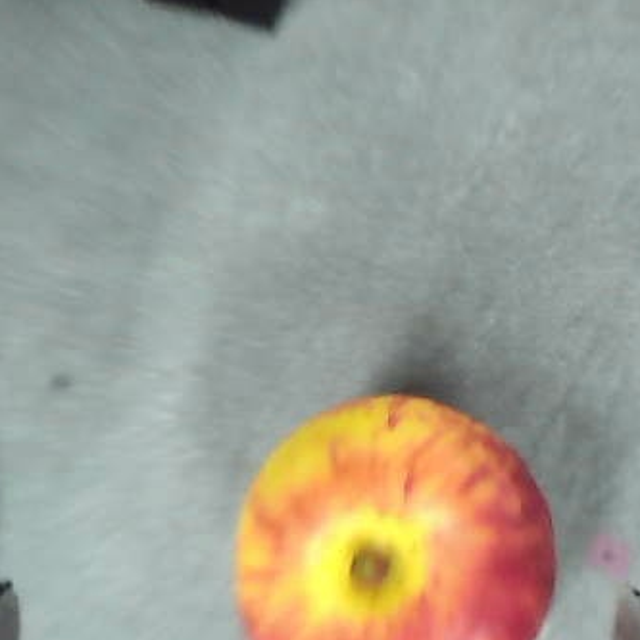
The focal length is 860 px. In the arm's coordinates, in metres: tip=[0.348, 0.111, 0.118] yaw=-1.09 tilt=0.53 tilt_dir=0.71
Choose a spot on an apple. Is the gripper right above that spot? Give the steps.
Apple: pixel (394, 546)
Spot straight below the gripper: (360, 597)
Offset right in the image ~ 0.006 m
Offset up in the image ~ 0.010 m
Image right, in the arm's axes = (cos(yaw), sin(yaw)) = (cos(-1.09), sin(-1.09)) = (0.462, -0.887)
Image up, in the arm's axes = (-sin(yaw), cos(yaw)) = (0.887, 0.462)
Move = offset right * image right + offset up * image up = 0.006 * (0.462, -0.887) + 0.010 * (0.887, 0.462) = (0.012, -0.001) m
Goal = tip + move = (0.348, 0.111) + (0.012, -0.001) = (0.360, 0.110) m
Distance to move = sqrt(0.012**2 + (-0.001)**2) = 0.012 m
Lined up (within 0.02 m)? 0.012 < 0.02, so yes
